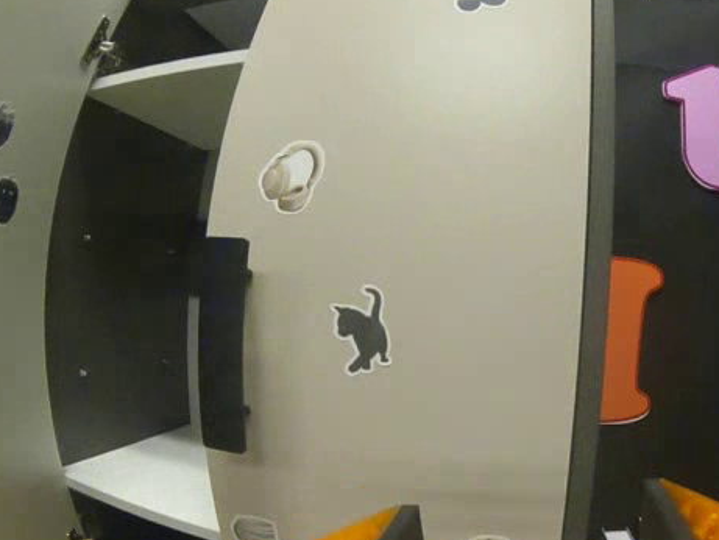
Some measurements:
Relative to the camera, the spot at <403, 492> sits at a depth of 12 inches.
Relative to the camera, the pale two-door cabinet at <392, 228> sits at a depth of 13 inches.
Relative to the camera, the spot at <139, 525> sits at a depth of 24 inches.
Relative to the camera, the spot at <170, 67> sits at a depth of 19 inches.
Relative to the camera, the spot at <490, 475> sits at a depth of 12 inches.
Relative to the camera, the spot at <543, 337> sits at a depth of 12 inches.
